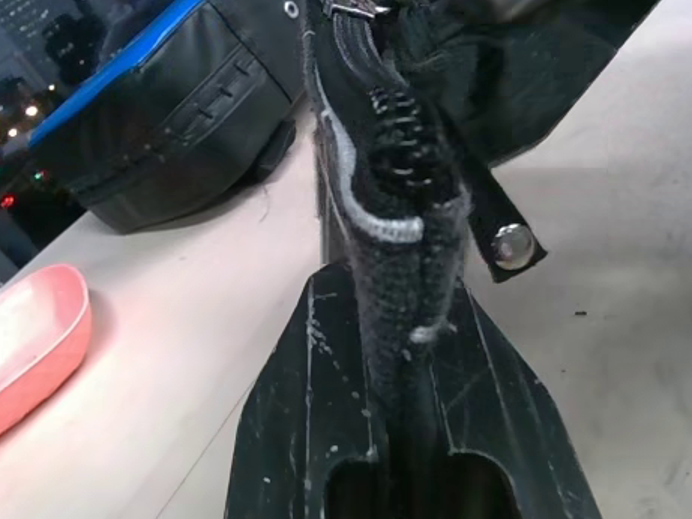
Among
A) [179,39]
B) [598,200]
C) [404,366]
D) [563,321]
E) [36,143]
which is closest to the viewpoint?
[404,366]

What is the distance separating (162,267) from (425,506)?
363 mm

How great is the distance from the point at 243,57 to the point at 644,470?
35.1cm

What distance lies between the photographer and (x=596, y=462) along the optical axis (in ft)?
0.496

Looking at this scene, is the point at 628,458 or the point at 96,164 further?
the point at 96,164

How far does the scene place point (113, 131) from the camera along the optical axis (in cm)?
39.5

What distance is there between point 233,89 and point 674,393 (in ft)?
1.066

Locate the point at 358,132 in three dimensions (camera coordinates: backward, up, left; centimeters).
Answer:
(-6.8, 1.5, -0.1)

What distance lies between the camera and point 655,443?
14.9 cm

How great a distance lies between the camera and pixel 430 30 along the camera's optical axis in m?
0.094

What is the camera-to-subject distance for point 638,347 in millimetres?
173

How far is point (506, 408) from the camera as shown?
63 mm

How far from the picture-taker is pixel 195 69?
37.9cm

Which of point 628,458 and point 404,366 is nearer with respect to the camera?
point 404,366

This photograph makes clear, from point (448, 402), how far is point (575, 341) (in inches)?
5.41

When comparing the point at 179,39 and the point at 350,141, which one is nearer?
the point at 350,141

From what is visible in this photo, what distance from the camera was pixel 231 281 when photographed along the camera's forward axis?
0.339m

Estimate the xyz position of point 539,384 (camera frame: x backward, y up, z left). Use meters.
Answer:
(-0.068, -0.014, -0.022)

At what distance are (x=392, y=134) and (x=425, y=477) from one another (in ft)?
0.119

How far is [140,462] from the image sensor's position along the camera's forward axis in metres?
0.248

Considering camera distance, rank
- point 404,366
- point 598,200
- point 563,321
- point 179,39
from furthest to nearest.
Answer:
point 179,39 → point 598,200 → point 563,321 → point 404,366

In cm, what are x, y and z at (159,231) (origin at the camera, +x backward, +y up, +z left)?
(-46.2, 2.2, 14.6)

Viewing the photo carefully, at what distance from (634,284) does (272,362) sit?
0.159 metres
